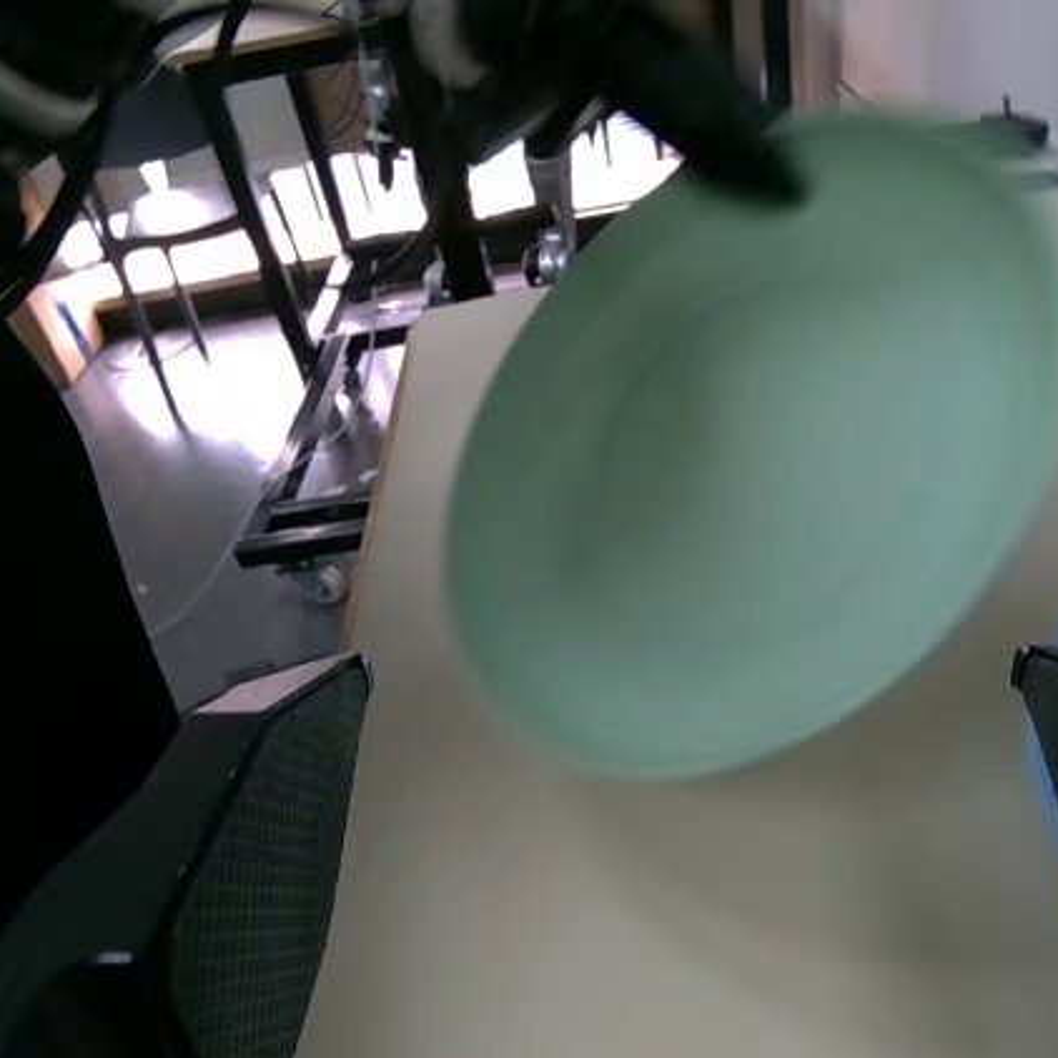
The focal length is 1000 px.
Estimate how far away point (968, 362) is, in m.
0.248
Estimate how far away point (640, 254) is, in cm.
29.8
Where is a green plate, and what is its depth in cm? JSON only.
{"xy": [763, 450], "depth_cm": 28.3}
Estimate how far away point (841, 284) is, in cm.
27.7
